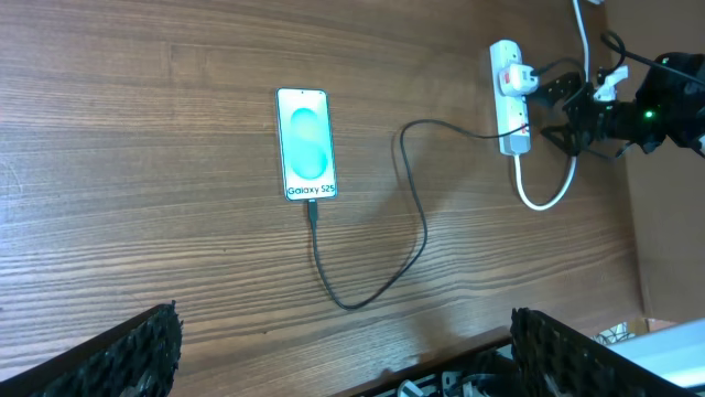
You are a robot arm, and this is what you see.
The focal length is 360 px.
Q: How far is the surface at (100, 162) to the surface at (444, 36)? [centimetres] Tell me briefly.
A: About 53.7 centimetres, straight-line.
Q: How far is the surface at (85, 268) to the surface at (611, 329)? [centimetres] Tell me briefly.
A: About 94.3 centimetres, straight-line.
Q: How far is the surface at (355, 245) to the surface at (456, 280)? [centimetres] Tell me briefly.
A: About 19.2 centimetres, straight-line.
